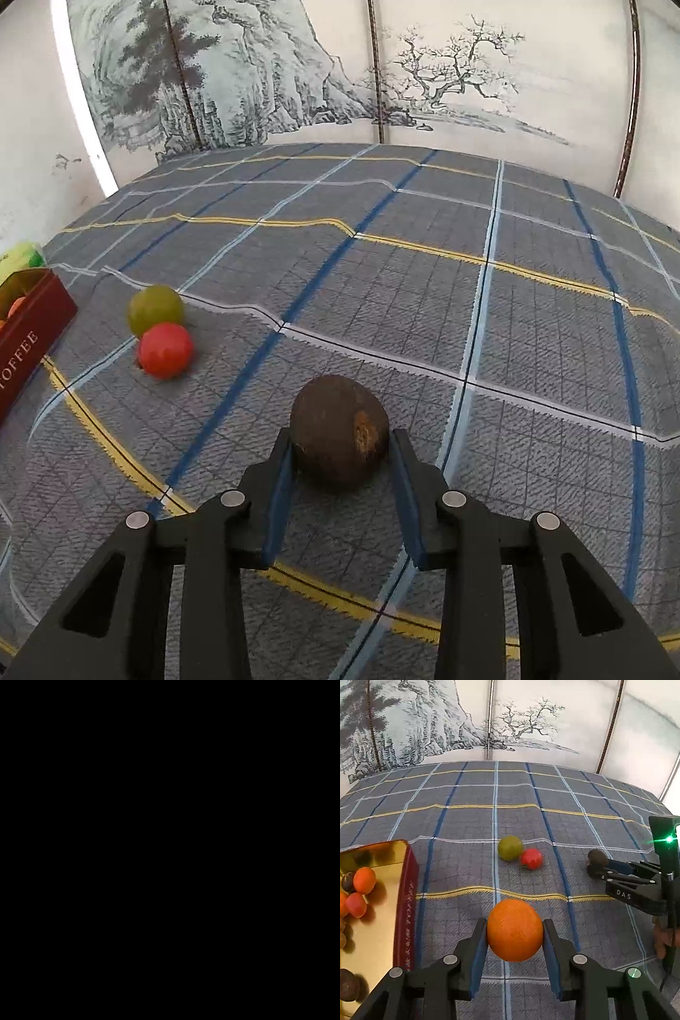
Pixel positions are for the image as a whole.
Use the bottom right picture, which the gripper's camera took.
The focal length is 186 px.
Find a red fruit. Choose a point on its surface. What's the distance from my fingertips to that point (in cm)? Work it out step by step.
Where the fingertips would meet: pixel (515, 925), depth: about 13.1 cm
Red fruit: pixel (531, 858), depth: about 25.7 cm
Forward = object depth - fingertip depth = 25.7 - 13.1 = 12.6 cm
Right of the fingertips: about 2.2 cm
Down from the fingertips: about -6.0 cm
Total distance = sqrt(forward^2 + right^2 + down^2) = sqrt(12.6^2 + 2.2^2 + (-6.0)^2) = 14.1 cm
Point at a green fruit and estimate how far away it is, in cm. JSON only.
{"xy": [510, 847], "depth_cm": 26.3}
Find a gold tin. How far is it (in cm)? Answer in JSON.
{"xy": [375, 919], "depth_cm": 19.6}
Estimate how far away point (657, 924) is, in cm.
19.0
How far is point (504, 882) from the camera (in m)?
0.25
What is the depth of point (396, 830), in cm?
30.4
